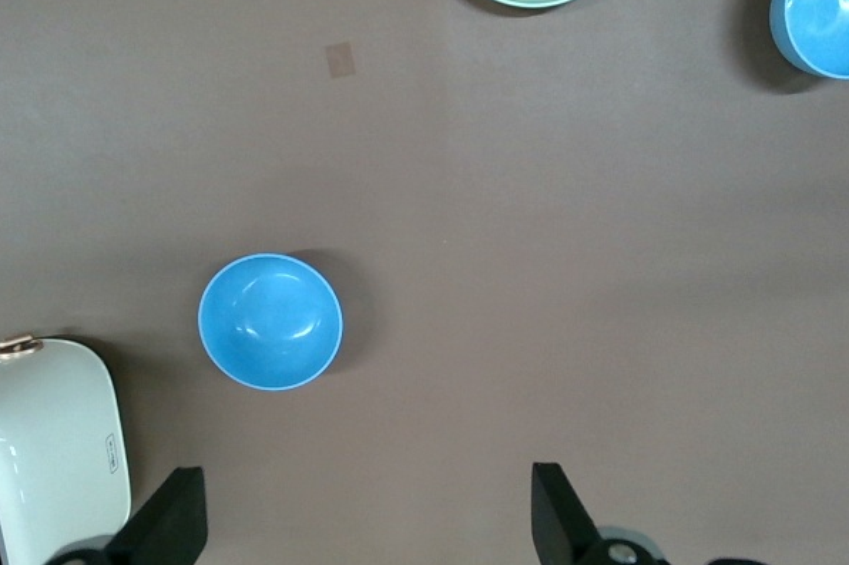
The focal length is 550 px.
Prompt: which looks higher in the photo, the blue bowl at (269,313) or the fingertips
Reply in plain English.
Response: The blue bowl at (269,313) is higher in the photo.

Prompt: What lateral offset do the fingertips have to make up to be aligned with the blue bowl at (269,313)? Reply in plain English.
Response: About 0.129 meters left, I think.

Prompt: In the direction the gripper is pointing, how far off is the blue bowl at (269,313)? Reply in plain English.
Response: Around 0.397 meters forward.

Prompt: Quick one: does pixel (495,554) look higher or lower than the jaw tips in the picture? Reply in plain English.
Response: In the picture, pixel (495,554) appears lower than the jaw tips.

